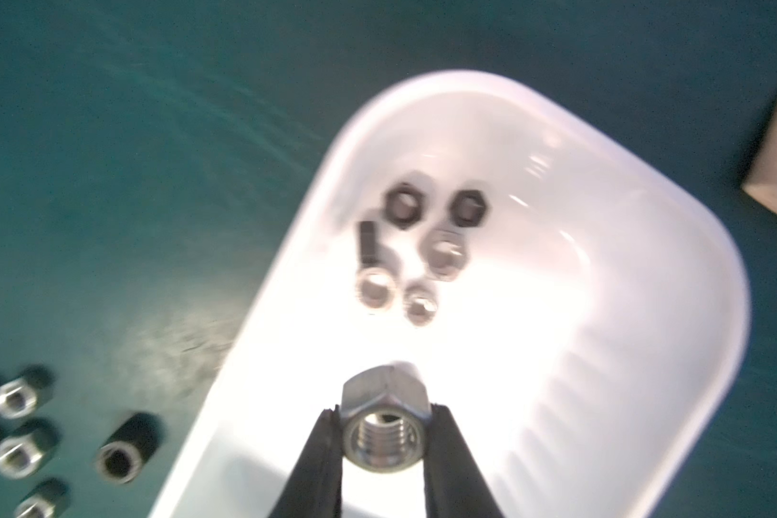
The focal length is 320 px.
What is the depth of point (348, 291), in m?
0.172
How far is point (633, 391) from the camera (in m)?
0.147
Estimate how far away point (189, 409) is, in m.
0.180
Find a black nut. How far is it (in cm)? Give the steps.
Position in the image: (467, 204)
Edges: (449, 209), (488, 207)
Apparent size = sqrt((488 - 449)**2 + (209 - 207)**2) = 39 px
Physical size ~ 2.0 cm
Distance from the camera = focal length * physical size / apparent size = 320 * 2.0 / 39 = 16.4 cm
